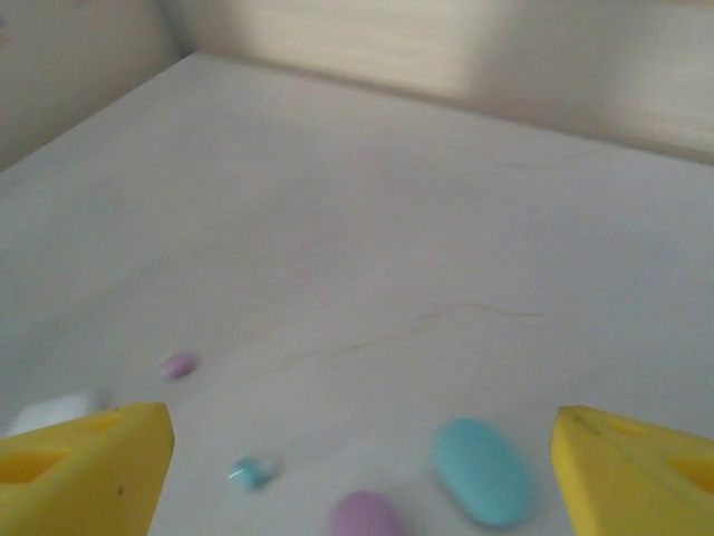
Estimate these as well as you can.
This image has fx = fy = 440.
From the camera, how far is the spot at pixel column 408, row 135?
48.8 cm.
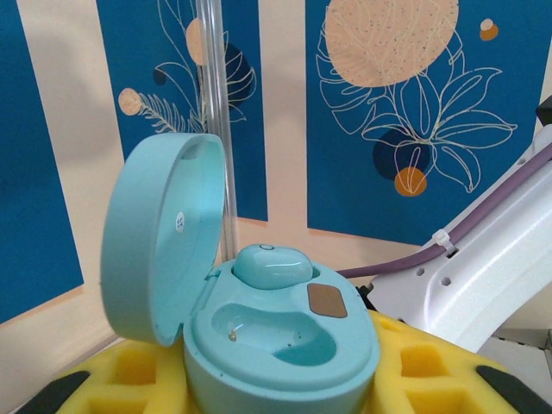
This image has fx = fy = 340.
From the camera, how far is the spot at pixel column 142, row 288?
6.3 cm.
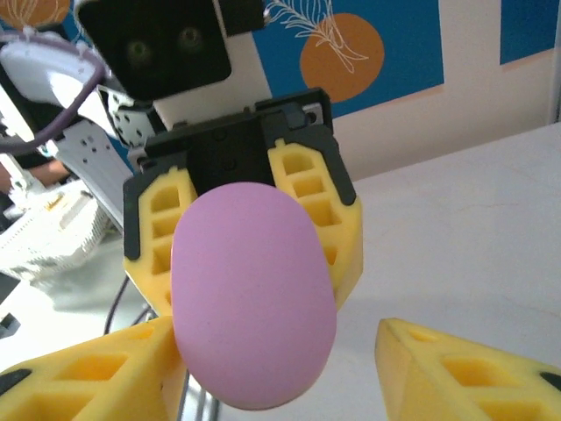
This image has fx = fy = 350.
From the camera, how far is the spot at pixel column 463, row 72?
68.2 cm.
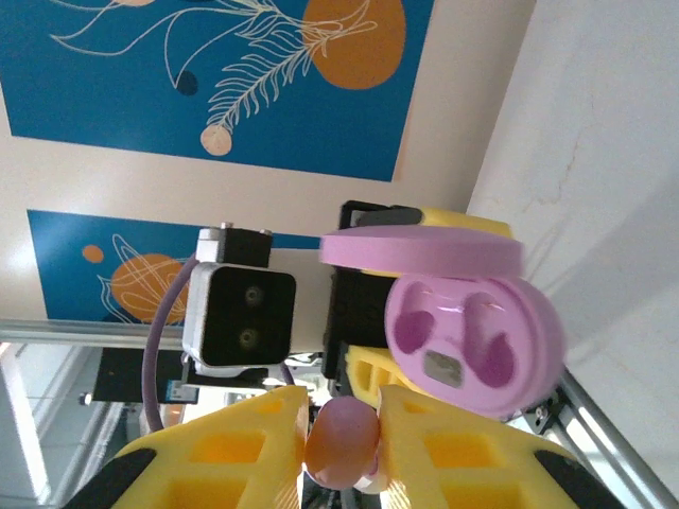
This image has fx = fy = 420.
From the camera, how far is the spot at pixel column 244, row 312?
17.0 cm.
